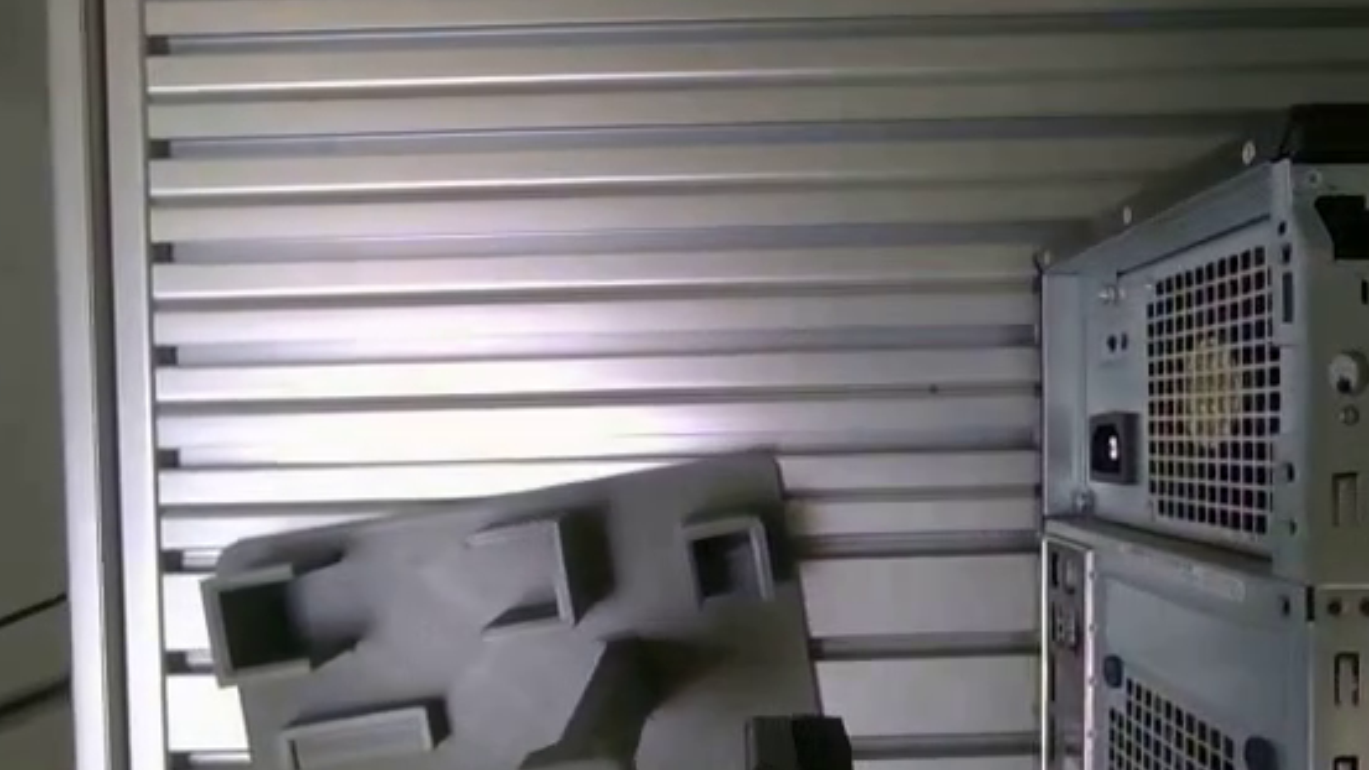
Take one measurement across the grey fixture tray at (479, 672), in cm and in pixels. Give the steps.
Real size ≈ 21.5 cm
Edge pixels: (251, 739), (806, 638)
Apparent size = √((806 - 251)² + (739 - 638)²) = 564 px
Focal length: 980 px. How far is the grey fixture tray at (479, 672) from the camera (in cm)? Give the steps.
Distance from the camera = focal length · real size / apparent size = 980 · 21.5 / 564 = 37.4 cm
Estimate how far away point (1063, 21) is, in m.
0.37
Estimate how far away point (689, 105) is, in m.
0.37
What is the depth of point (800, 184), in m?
0.37
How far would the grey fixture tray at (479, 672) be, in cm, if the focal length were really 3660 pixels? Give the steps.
Distance from the camera = focal length · real size / apparent size = 3660 · 21.5 / 564 = 139.5 cm
